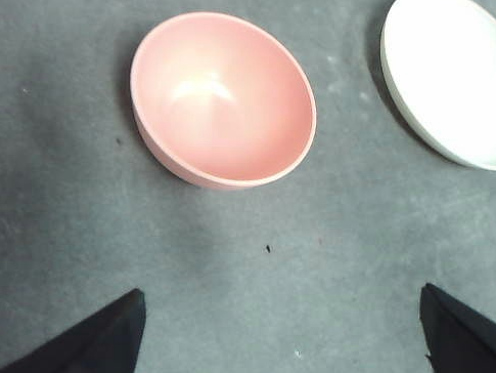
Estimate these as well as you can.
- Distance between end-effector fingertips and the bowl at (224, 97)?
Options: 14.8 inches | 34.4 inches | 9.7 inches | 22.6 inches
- 9.7 inches
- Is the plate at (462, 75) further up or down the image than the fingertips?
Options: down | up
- up
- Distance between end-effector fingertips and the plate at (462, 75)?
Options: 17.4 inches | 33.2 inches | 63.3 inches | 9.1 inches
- 17.4 inches
